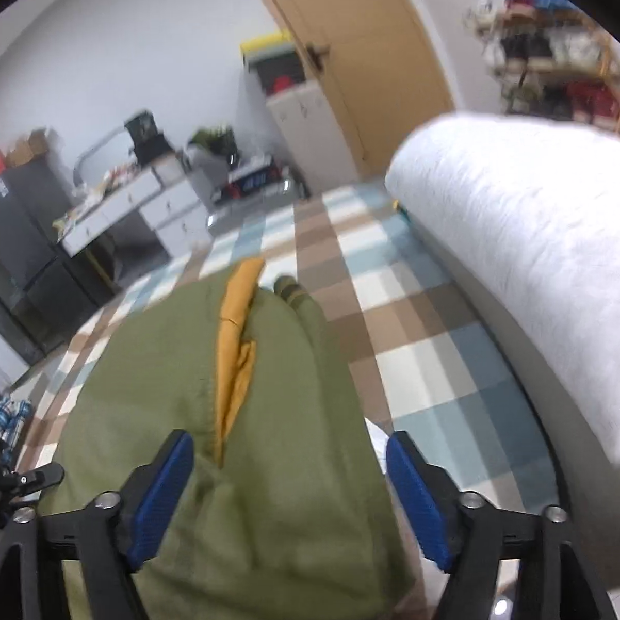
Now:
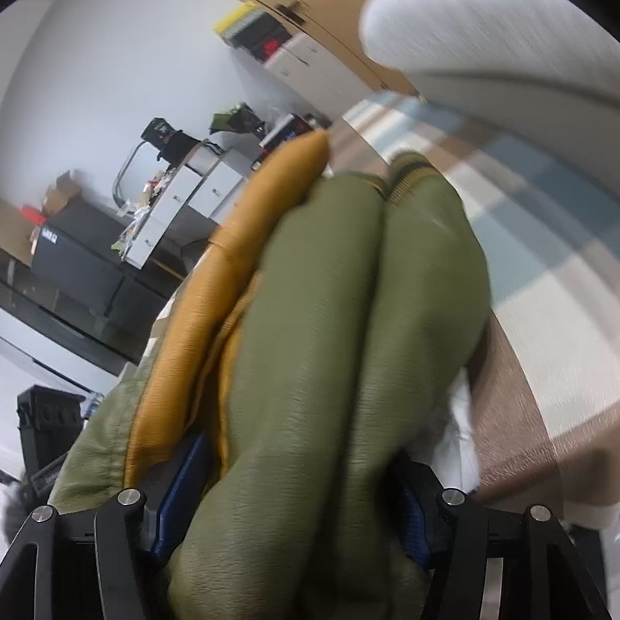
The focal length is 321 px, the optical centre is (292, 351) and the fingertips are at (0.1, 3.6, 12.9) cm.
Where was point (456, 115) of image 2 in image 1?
[434, 265]
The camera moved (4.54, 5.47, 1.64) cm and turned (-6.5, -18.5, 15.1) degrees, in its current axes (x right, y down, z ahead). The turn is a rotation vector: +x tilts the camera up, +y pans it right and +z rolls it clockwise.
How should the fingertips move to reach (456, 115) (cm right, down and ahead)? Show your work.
In image 1: (434, 265)
Lens distortion: too large to triangulate
Depth by eye: about 17.5 cm
Right of the camera: about 12.9 cm
Down from the camera: about -18.6 cm
Offset = (right, down, depth) - fingertips = (12.9, -18.6, 17.5) - (0.1, 3.6, 12.9) = (12.8, -22.2, 4.6) cm
Between the fingers? no
